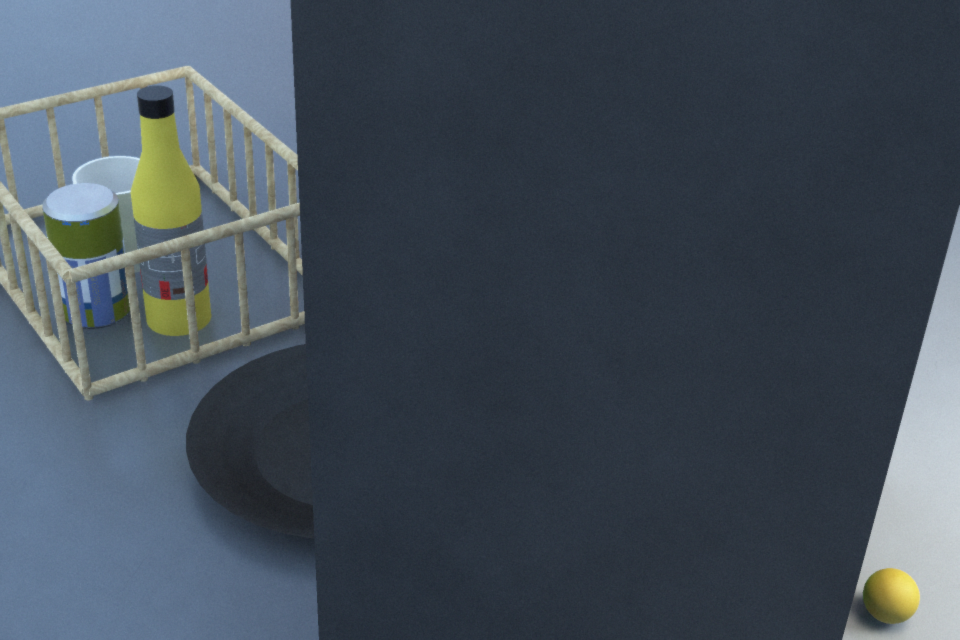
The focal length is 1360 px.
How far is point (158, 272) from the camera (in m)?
1.22
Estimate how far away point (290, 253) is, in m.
1.23
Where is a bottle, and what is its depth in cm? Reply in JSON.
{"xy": [167, 217], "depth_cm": 118.7}
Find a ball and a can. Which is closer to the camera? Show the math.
Ball: at (891, 596), depth ≈ 97.0 cm
Can: at (88, 240), depth ≈ 120.6 cm
Depths: 97.0 < 120.6
Closer to the camera: ball
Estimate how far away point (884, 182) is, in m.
0.51
